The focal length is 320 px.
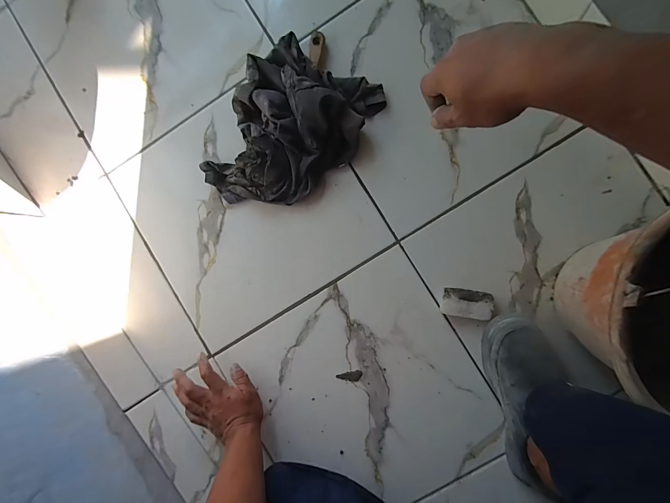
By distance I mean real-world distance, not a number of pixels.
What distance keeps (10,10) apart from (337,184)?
0.717 metres

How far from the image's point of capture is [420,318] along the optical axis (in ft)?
1.843

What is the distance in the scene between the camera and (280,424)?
23.16 inches

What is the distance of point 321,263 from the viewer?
0.579 meters

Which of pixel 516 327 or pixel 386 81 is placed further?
pixel 386 81

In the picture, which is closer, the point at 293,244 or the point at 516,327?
the point at 516,327

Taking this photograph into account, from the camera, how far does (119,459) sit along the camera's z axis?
1.520 feet

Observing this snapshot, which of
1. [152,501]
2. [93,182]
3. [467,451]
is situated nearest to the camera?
[152,501]

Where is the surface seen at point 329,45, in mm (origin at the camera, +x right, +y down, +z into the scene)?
(-11, -372, 581)

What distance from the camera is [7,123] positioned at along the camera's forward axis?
620 millimetres

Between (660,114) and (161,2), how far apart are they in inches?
30.01

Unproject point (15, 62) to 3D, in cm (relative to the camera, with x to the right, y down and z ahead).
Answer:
(-60.9, -36.0, 61.3)

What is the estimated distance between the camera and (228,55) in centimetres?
59.7

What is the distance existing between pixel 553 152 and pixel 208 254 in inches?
24.87

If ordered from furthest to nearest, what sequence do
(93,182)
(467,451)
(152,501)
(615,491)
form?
1. (93,182)
2. (467,451)
3. (152,501)
4. (615,491)

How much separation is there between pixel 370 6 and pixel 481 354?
0.640 meters

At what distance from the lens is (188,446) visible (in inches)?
22.68

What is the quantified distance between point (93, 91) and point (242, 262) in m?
0.437

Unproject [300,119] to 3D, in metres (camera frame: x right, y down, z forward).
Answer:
(-0.056, -0.213, 0.519)

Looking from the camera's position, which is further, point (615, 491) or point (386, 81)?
point (386, 81)

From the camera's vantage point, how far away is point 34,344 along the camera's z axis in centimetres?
47.5

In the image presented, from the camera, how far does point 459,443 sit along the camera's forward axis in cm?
55.5

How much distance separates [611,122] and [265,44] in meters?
0.567
